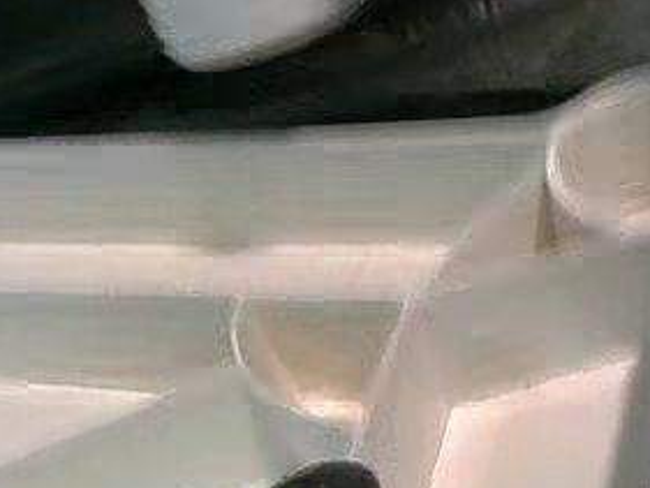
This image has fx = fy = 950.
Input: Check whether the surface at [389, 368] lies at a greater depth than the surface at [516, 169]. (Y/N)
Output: N
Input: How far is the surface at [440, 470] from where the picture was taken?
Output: ~6.6 in
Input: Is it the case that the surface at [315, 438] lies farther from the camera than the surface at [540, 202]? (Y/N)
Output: N
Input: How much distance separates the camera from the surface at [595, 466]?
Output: ~6.2 in
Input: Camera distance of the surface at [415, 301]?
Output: ~7.1 in
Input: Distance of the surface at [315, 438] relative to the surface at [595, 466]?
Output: ~2.0 in
